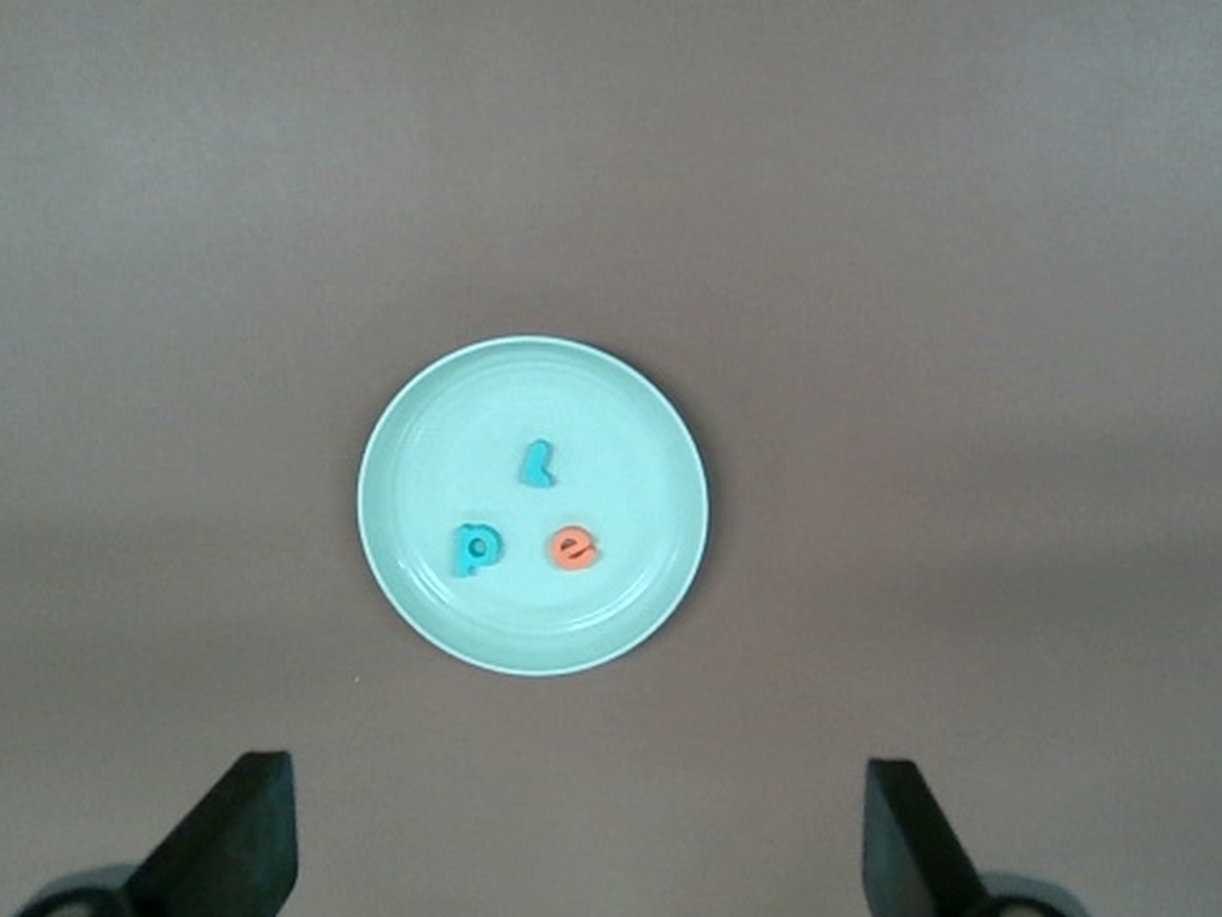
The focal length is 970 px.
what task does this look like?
picking or placing toy letters on a plate
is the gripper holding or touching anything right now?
no, nothing
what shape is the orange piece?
lowercase letter e
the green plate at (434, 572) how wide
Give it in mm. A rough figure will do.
About 200mm.
